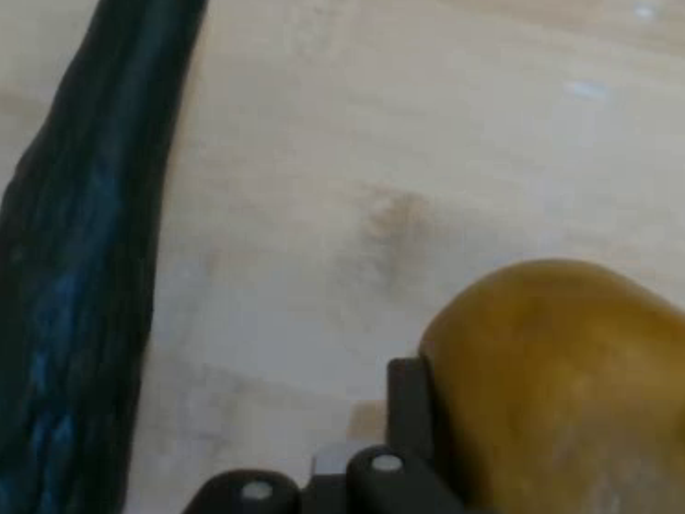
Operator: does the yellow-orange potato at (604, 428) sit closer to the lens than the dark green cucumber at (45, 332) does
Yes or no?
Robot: yes
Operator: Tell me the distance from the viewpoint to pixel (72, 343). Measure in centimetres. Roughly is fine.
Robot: 19cm
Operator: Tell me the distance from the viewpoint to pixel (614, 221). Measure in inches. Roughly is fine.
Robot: 9in
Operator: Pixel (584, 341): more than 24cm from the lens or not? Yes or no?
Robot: no
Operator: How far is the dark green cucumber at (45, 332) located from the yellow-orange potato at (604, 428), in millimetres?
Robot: 97mm
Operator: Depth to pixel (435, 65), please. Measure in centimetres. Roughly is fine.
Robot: 25cm
